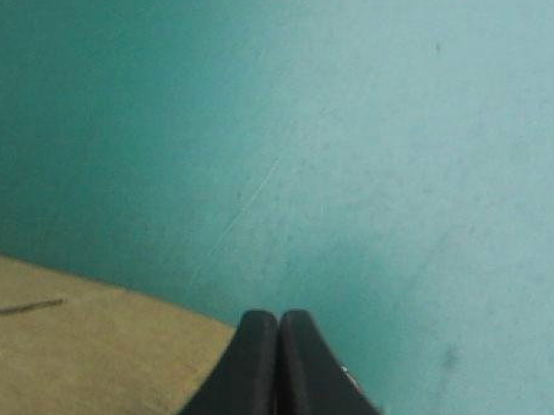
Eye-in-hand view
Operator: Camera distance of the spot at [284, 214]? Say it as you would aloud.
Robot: twenty-eight centimetres
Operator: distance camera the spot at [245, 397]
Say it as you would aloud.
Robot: nine centimetres
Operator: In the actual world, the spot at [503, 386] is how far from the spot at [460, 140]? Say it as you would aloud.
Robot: eleven centimetres
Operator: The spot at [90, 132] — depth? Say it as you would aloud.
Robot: thirty centimetres
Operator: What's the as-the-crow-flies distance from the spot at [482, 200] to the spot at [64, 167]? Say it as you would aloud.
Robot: twenty centimetres
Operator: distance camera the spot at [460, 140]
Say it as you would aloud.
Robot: twenty-eight centimetres
